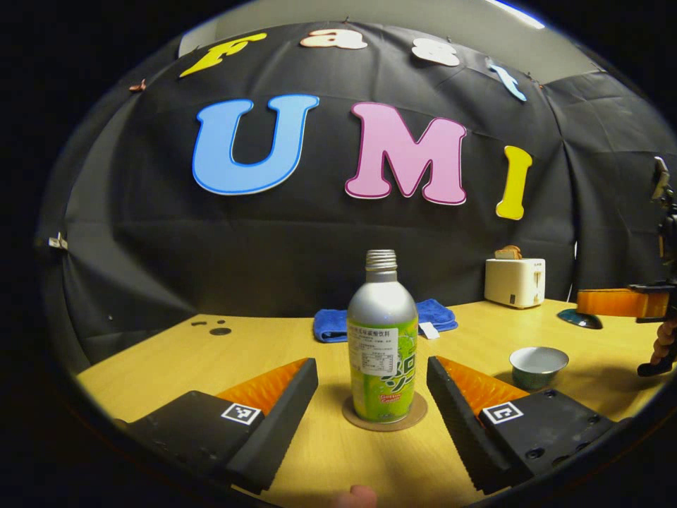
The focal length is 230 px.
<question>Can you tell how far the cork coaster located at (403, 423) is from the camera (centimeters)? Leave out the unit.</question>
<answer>15.6</answer>
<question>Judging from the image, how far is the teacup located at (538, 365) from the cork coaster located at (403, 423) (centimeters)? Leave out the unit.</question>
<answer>17.2</answer>
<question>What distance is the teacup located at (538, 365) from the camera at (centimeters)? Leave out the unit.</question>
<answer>15.1</answer>
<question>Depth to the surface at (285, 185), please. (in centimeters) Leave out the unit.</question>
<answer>48.5</answer>
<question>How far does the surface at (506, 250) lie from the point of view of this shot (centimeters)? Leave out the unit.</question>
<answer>57.0</answer>
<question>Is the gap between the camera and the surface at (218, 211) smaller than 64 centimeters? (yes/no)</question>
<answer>Yes.</answer>
